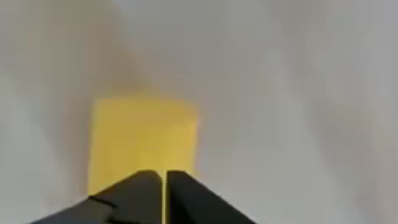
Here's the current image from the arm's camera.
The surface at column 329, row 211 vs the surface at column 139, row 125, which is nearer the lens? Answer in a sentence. The surface at column 139, row 125 is nearer.
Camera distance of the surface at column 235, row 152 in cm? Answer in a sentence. I'd say 15.8 centimeters.
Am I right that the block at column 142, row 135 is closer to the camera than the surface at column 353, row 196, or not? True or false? true
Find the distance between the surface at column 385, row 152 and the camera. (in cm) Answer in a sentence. I'd say 16.9 centimeters.
